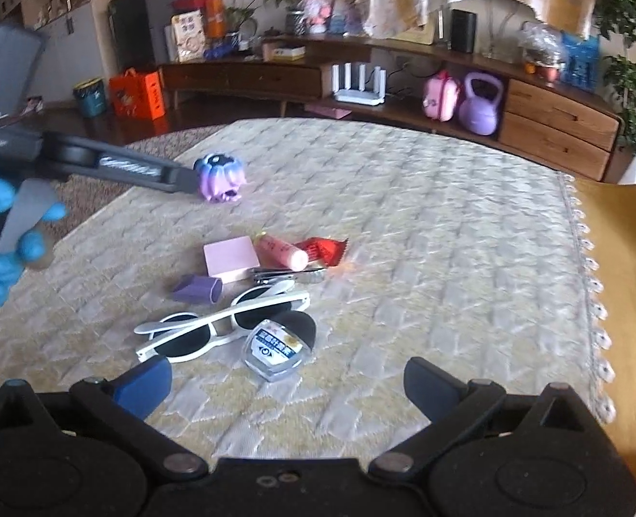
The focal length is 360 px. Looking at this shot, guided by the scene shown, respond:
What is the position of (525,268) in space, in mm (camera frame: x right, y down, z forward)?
(197, 7, 300)

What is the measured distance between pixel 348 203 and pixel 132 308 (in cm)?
23.2

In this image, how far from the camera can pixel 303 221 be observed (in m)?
0.35

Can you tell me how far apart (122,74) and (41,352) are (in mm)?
2750

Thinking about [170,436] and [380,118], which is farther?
[380,118]

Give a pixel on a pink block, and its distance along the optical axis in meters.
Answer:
[229, 257], 0.292 meters

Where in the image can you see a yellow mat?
[635,294]

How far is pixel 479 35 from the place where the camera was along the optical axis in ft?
4.51

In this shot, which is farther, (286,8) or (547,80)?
(286,8)

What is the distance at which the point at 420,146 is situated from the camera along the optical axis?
485 millimetres

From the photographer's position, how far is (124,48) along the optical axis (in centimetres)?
201.1

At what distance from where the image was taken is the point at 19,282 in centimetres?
28.1

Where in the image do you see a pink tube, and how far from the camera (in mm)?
[280, 249], 281 mm

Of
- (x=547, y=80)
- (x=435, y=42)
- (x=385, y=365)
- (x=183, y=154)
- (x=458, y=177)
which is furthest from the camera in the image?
(x=435, y=42)

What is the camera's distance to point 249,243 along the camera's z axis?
12.07 inches

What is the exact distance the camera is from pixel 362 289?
0.28m

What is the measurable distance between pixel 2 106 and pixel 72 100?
11.736ft

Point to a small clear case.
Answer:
(276, 346)

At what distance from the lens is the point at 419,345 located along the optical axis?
0.24 metres

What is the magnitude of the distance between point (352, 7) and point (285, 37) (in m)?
0.39

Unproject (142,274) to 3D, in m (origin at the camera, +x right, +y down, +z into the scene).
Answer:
(-0.155, 0.013, 0.291)

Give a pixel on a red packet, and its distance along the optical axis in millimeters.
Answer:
(324, 249), 286 millimeters
